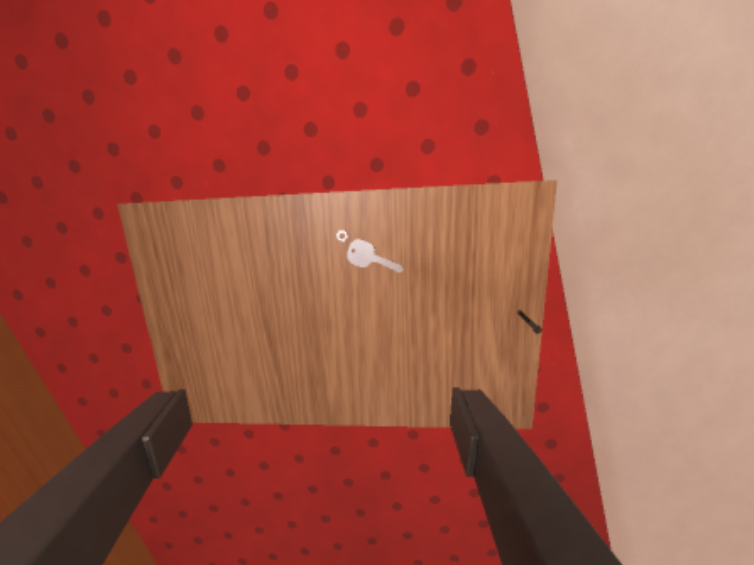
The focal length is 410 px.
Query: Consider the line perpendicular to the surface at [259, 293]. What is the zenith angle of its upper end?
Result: 0°
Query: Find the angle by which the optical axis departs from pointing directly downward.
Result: 15°
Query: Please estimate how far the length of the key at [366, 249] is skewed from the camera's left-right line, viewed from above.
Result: 22°
